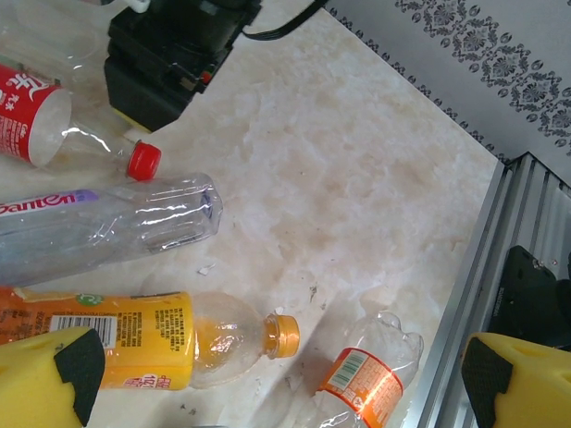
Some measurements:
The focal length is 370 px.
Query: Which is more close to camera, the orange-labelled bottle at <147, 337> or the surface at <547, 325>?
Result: the orange-labelled bottle at <147, 337>
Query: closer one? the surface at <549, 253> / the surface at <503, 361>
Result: the surface at <503, 361>
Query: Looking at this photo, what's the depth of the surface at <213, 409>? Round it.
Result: around 10 in
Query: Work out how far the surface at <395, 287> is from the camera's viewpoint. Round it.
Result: around 15 in
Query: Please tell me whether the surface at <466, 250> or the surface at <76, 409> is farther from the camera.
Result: the surface at <466, 250>
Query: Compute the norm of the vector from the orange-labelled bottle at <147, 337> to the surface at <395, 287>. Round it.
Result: around 10 in
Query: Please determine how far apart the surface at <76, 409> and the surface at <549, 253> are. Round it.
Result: around 23 in
